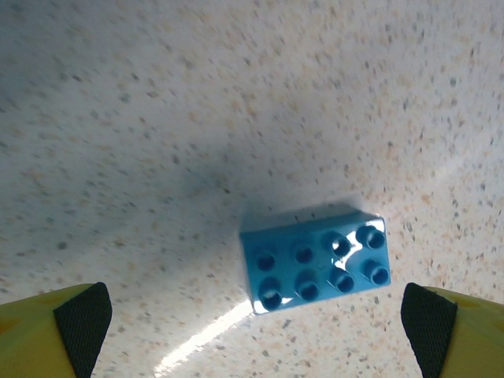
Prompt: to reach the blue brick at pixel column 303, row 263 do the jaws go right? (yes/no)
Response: Yes

